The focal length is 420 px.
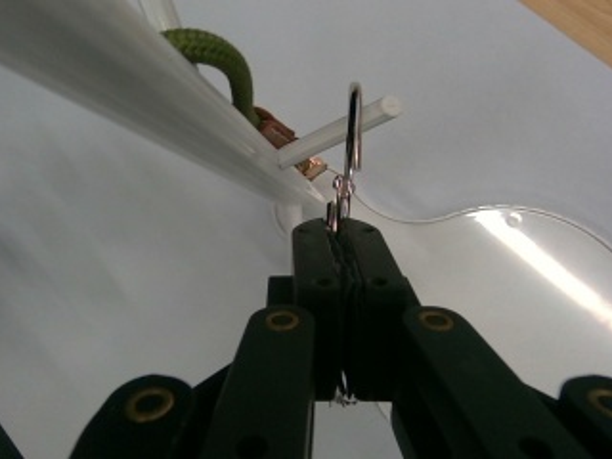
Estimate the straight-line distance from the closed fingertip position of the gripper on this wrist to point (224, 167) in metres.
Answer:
0.042

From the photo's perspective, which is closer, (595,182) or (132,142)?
(595,182)

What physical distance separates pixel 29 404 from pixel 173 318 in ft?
0.491

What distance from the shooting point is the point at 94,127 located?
33.7 cm

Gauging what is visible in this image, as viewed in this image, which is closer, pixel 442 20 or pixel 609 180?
pixel 609 180

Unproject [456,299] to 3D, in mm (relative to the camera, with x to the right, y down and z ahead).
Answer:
(94, 44, 263)

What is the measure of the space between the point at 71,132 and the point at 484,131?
0.320 m

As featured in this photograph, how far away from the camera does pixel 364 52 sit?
0.294 m

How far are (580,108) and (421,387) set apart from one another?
0.268 m

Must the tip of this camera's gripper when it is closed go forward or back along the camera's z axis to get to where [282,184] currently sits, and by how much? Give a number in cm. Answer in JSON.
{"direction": "forward", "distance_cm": 5.9}

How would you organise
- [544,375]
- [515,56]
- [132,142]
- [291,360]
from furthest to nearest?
1. [132,142]
2. [515,56]
3. [544,375]
4. [291,360]

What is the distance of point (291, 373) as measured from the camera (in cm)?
6.1

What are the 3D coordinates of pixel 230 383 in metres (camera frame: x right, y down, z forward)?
(-0.011, 0.022, 0.058)

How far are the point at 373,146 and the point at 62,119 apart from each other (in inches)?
10.26

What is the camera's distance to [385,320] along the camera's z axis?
82 mm

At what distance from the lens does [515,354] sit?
0.254 m

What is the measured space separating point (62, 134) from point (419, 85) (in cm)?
28.9

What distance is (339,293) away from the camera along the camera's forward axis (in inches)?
3.26

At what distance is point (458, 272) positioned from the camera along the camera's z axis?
0.870ft

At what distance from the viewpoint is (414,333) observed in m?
0.071

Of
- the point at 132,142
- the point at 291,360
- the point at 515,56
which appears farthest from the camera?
the point at 132,142

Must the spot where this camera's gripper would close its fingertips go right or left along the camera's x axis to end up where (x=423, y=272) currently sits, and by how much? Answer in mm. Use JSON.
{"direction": "right", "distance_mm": 69}

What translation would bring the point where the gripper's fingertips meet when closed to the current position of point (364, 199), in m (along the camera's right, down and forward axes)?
(0.033, -0.027, 0.173)

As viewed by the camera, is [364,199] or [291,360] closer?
[291,360]

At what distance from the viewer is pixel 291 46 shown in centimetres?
30.6

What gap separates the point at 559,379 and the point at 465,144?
0.507ft

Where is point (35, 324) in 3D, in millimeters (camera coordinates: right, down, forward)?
(-224, 79, 338)
